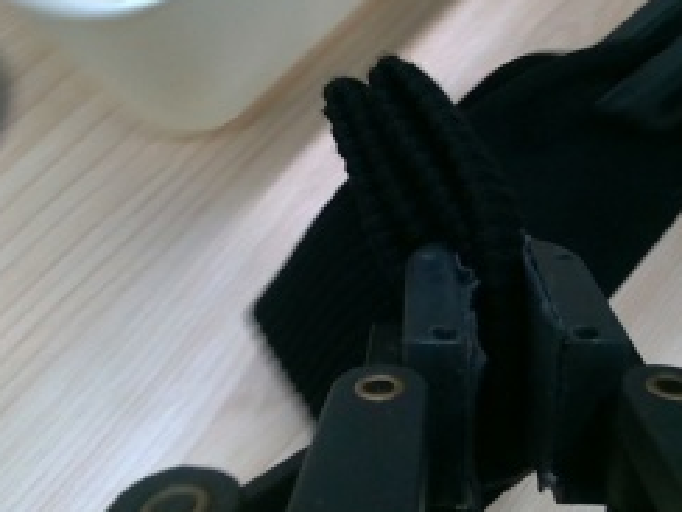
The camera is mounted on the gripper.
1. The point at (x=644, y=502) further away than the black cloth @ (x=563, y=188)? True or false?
False
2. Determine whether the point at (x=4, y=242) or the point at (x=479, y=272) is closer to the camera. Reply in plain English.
The point at (x=479, y=272), it seems.
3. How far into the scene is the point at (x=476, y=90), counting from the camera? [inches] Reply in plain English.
Depth: 8.2 in.
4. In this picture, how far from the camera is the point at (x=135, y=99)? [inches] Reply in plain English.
That's 7.2 in.
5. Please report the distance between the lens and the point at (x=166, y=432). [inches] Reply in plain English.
7.3 in from the camera.
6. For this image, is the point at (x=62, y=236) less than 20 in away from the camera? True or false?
True
